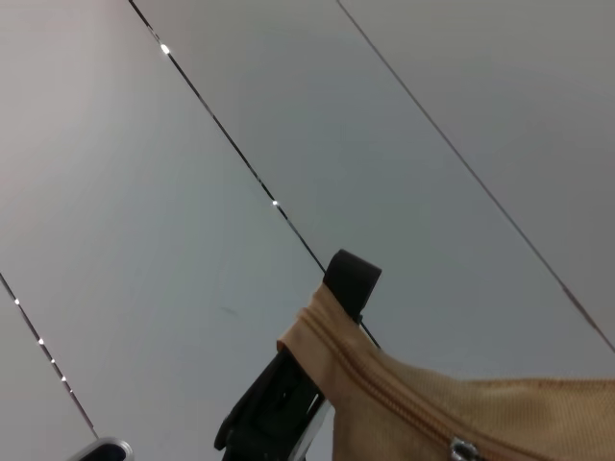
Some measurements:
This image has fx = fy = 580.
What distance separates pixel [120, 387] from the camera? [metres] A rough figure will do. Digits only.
0.79
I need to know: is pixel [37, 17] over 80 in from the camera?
no
